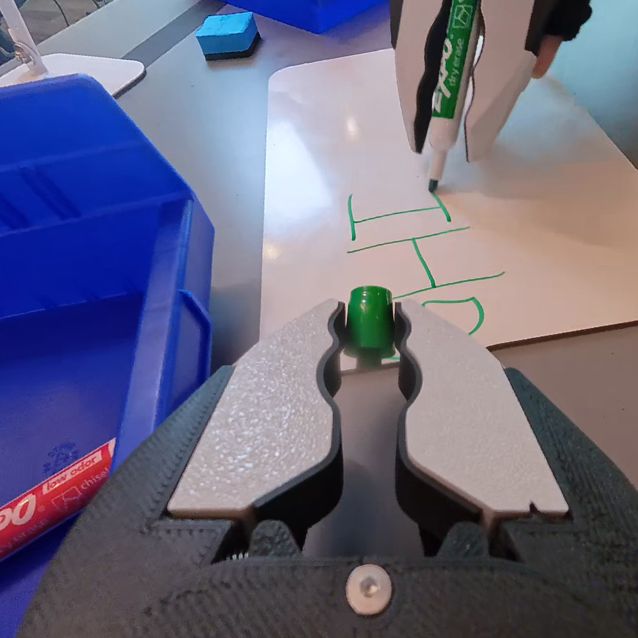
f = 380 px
Question: How much farther than point (x=11, y=298) is point (x=154, y=16) from the camera?
Answer: The gap is 11.1 in.

Question: Depth reading at point (x=278, y=504)?
Answer: Around 2.6 in.

Question: Given 7 in, is point (x=364, y=16) nearer the camera than that?
Answer: nope

